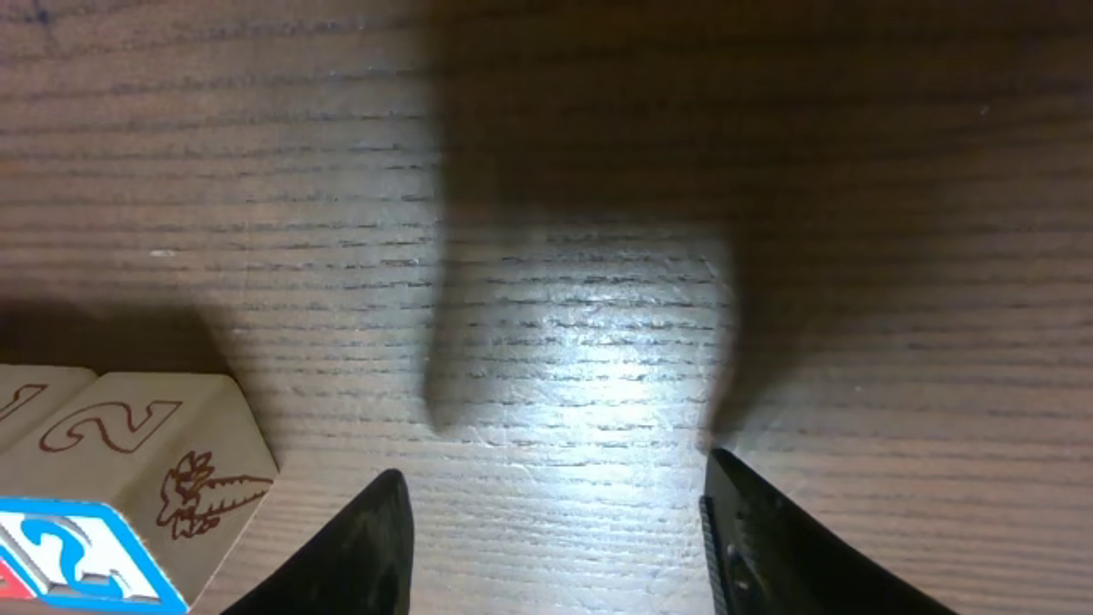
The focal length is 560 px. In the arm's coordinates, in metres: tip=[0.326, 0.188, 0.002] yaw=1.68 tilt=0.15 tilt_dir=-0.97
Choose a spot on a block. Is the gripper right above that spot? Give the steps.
Block: at (139, 475)
Where the gripper would land: (548, 460)
Error right in the picture ≈ -0.061 m
Error up in the picture ≈ 0.012 m (as if seen from straight overhead; perspective puts the point's pixel below the landing spot)
Picture right, in the arm's axes = (cos(yaw), sin(yaw)) = (cos(1.68), sin(1.68)) = (-0.109, 0.994)
Picture up, in the arm's axes = (-sin(yaw), cos(yaw)) = (-0.994, -0.109)
Move = error right * picture right + error up * picture up = -0.061 * (-0.109, 0.994) + 0.012 * (-0.994, -0.109) = (-0.005, -0.062) m
Target = tip + move = (0.326, 0.188) + (-0.005, -0.062) = (0.321, 0.126) m
Length of the move = sqrt((-0.005)^2 + (-0.062)^2) = 0.062 m
Lined up (within 0.02 m)? 0.062 >= 0.02, so no
